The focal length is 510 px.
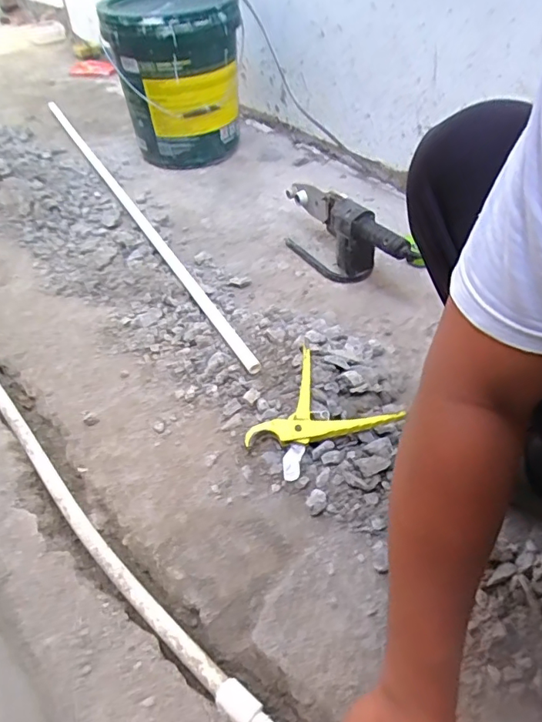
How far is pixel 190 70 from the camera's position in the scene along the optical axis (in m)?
1.06

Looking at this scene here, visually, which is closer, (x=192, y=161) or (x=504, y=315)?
(x=504, y=315)

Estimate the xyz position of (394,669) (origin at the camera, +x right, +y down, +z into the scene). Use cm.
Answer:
(9.0, 22.4, 36.8)

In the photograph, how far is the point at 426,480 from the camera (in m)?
0.35

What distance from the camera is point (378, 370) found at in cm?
73.7

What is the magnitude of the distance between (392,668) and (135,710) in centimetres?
25.3

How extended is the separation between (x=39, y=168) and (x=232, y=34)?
21.58 inches

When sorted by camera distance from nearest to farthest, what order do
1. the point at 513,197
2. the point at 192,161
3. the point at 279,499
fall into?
the point at 513,197 → the point at 279,499 → the point at 192,161

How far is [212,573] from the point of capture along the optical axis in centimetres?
56.0

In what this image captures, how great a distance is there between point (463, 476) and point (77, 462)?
51.3cm

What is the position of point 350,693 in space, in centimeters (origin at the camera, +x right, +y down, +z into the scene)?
(7.4, 30.9, 47.0)

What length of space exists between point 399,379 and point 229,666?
16.92 inches

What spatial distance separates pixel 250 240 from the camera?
1014 mm

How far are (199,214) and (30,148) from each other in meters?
0.56

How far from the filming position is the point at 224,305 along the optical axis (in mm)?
864

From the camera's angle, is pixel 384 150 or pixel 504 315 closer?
pixel 504 315

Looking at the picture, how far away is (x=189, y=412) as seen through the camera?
710 millimetres

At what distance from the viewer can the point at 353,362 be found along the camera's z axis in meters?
0.73

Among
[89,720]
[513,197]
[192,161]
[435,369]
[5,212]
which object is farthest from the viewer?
[192,161]

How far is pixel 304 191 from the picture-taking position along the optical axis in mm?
965

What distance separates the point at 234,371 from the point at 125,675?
386 millimetres

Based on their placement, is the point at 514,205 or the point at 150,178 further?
the point at 150,178

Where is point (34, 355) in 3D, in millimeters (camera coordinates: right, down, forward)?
(-376, -9, 802)
